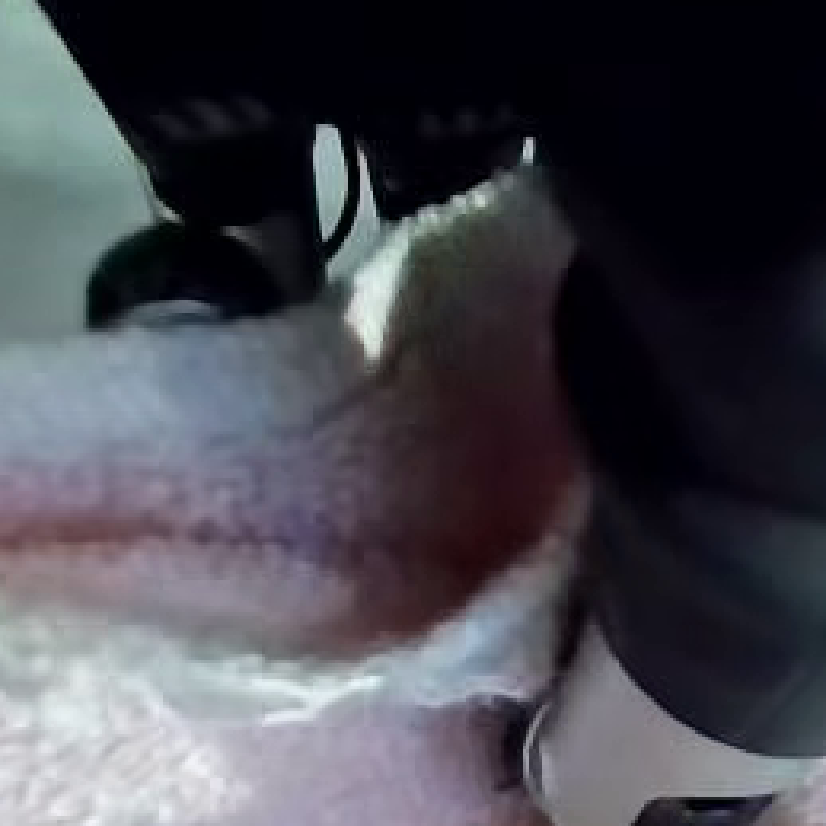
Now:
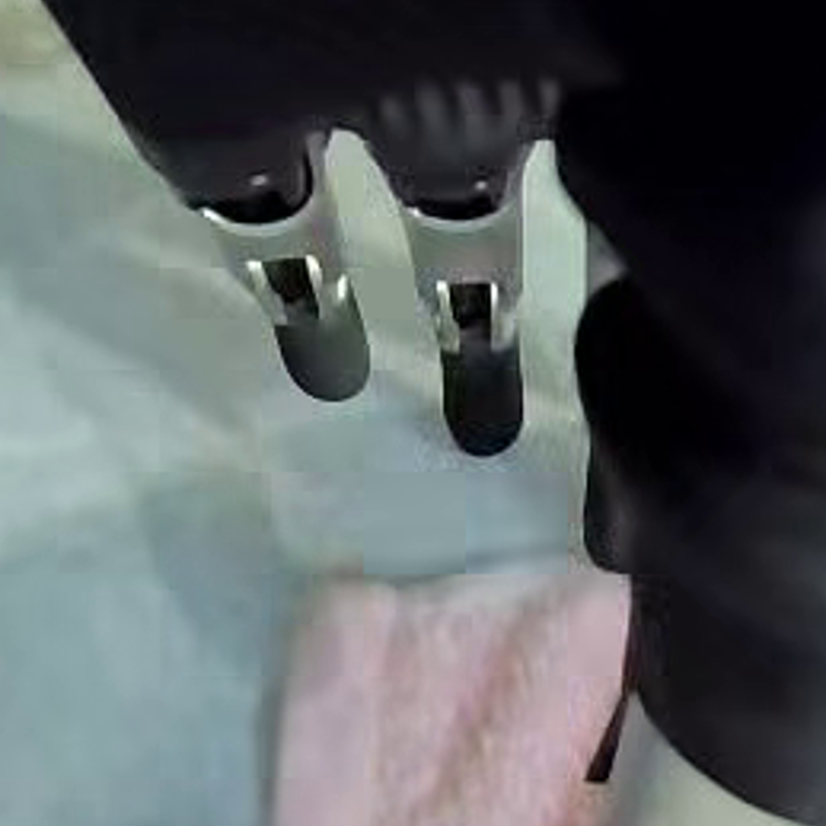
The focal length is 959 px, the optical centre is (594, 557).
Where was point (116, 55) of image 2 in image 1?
on the gripper
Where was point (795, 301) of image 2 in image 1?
on the gripper
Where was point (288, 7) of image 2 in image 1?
on the gripper
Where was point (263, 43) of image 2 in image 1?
on the gripper
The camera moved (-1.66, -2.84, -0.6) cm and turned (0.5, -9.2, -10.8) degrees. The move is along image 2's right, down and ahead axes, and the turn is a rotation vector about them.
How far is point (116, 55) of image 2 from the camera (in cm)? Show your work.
In image 1: it moves with the camera, so can't triangulate
Depth by eye ≈ 9.2 cm
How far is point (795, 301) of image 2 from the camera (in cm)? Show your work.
In image 1: it moves with the camera, so can't triangulate
Depth by eye ≈ 5.4 cm
